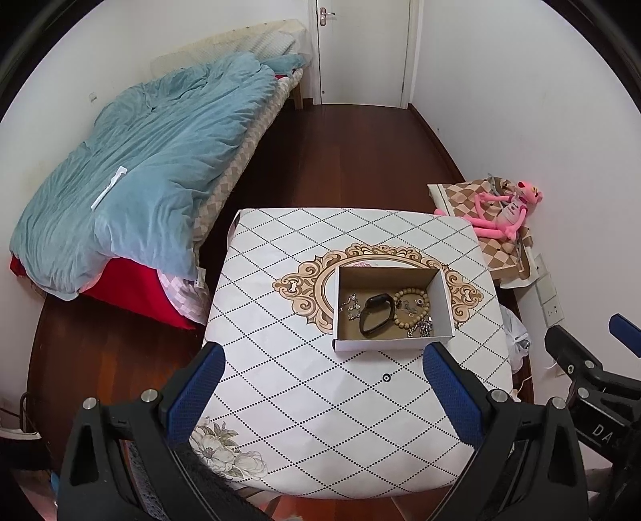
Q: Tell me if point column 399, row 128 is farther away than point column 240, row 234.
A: yep
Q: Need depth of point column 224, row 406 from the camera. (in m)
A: 0.334
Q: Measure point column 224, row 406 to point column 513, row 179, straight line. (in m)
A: 1.221
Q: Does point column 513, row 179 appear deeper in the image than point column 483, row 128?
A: nope
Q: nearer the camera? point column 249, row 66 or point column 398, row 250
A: point column 398, row 250
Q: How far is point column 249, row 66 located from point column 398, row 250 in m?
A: 1.451
